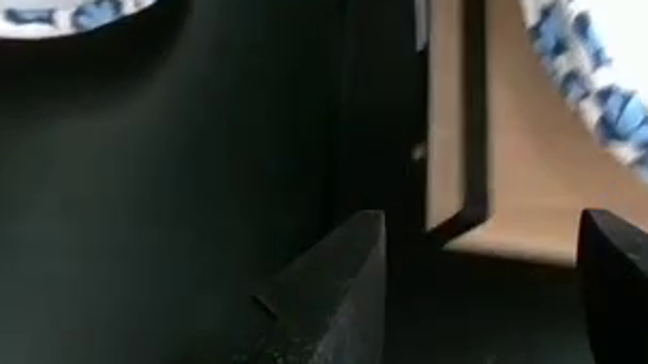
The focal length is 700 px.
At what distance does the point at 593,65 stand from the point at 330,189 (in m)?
0.202

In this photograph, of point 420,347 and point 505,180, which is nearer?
point 505,180

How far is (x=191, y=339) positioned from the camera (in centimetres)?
35.9

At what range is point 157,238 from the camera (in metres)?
0.370

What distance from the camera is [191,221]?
0.377 m

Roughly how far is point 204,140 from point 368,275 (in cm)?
31.7

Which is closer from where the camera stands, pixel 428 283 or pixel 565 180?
pixel 565 180

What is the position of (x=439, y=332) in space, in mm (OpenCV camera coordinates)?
(66, 85, 393)

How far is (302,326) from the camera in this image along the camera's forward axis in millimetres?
71

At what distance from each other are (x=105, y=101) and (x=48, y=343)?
12.3 centimetres

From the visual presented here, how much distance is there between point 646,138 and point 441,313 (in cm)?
19.9

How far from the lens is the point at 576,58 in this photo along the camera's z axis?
23.0 centimetres

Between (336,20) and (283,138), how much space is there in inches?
3.58

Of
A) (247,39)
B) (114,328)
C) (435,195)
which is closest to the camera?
(435,195)

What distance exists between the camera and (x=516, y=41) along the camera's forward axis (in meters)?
0.282

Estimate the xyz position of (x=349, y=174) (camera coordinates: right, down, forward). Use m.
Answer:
(0.016, -0.005, 0.408)

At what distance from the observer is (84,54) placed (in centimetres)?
39.0

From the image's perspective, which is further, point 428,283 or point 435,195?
point 428,283

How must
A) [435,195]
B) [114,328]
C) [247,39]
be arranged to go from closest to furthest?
[435,195] < [114,328] < [247,39]

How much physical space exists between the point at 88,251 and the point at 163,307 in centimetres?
4.5

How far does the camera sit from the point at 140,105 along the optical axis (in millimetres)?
390

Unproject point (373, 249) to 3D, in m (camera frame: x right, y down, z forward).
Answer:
(0.007, 0.009, 0.091)

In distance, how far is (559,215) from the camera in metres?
0.263
